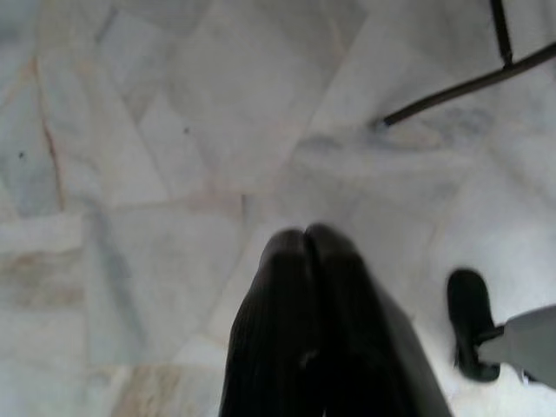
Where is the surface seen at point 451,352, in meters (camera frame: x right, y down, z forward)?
(0.308, 0.259, 0.645)

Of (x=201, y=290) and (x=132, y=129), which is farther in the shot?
(x=132, y=129)

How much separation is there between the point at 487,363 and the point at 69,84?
1.041 m

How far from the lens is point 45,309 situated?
75.2 cm

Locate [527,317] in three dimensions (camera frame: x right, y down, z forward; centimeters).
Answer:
(33.2, 14.5, 48.0)

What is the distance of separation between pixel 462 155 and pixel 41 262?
2.960ft

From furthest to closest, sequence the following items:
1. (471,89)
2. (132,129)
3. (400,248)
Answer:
(132,129) > (400,248) > (471,89)

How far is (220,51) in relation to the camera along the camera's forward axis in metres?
0.830

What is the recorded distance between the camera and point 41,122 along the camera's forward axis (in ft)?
2.704

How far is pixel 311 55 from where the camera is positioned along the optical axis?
31.03 inches

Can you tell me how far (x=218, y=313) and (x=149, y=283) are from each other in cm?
15.4

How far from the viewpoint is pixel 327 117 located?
73.6 cm

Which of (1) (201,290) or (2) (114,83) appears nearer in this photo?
(1) (201,290)

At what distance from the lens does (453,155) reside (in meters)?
0.693

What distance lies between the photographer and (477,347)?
0.607 metres

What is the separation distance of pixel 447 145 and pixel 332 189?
0.242 m

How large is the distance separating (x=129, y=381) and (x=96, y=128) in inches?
21.69

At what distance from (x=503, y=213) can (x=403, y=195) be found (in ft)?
0.612

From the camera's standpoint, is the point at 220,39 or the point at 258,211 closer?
the point at 258,211

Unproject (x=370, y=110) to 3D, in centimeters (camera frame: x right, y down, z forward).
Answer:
(18.1, -20.1, 72.5)

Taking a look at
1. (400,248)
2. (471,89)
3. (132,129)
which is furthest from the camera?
(132,129)

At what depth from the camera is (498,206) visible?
2.206ft

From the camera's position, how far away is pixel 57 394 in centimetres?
72.3
